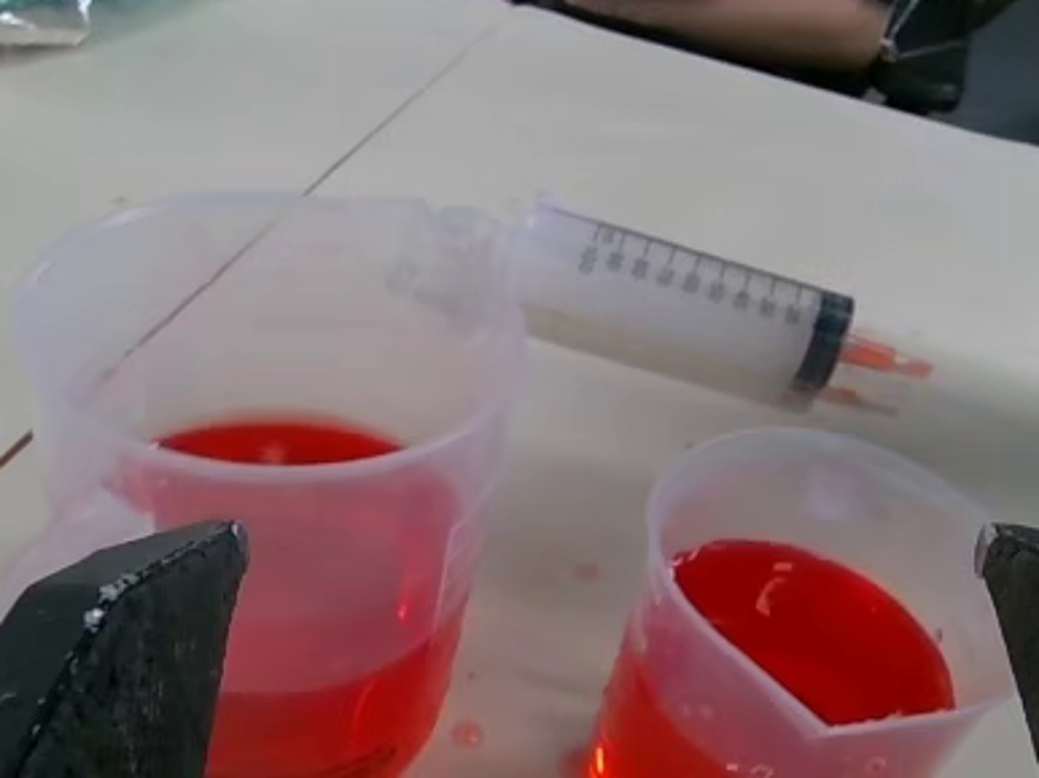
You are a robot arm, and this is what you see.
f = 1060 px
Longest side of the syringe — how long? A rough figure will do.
158 mm
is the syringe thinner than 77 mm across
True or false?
True
